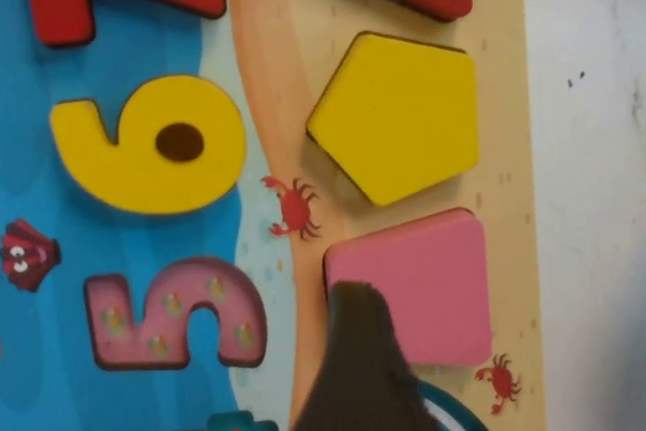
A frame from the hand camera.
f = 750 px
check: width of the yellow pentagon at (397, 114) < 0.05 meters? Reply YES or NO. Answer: YES
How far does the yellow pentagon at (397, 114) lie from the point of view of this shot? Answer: 153 millimeters
